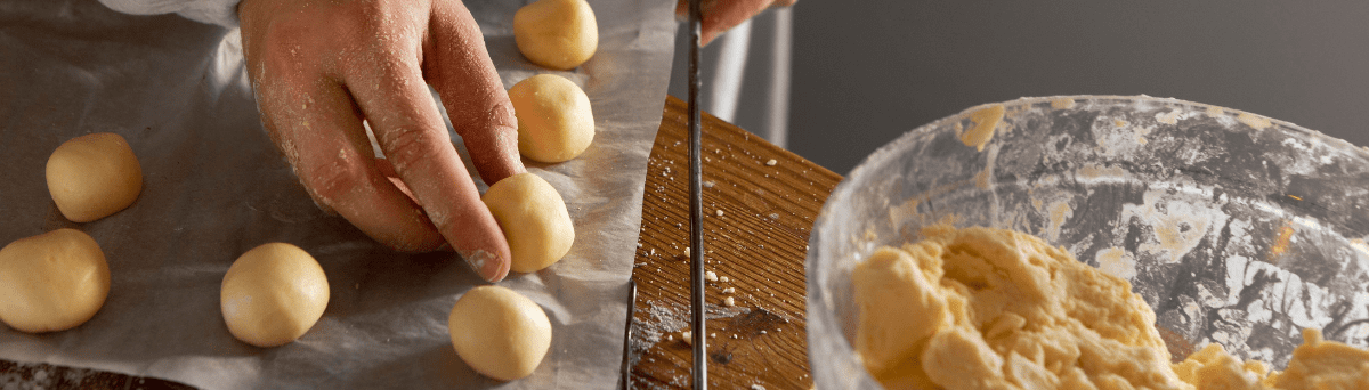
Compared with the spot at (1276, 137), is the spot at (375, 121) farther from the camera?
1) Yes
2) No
1)
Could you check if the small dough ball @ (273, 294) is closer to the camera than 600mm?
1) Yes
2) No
1)
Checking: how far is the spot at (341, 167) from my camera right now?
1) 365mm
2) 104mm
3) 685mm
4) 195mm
1)
